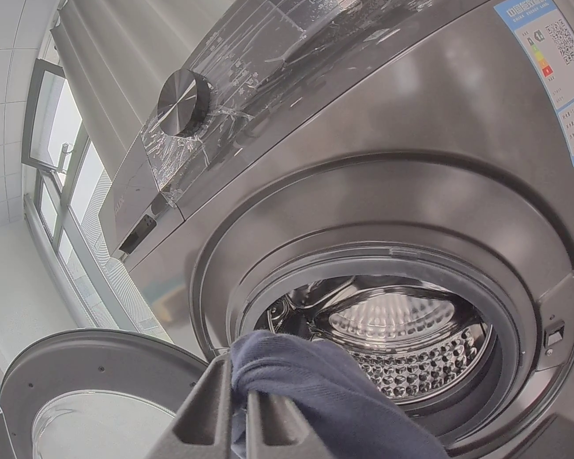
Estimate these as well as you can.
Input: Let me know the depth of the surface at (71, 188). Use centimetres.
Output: Close to 168.0 cm.
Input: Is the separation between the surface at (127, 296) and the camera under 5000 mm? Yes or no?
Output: Yes.
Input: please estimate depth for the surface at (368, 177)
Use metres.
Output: 0.160 m from the camera.
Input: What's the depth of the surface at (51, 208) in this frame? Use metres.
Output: Depth: 1.933 m.
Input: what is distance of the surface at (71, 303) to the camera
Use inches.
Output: Somewhere near 88.1 in.
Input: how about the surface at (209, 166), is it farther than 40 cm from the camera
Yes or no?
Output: No.
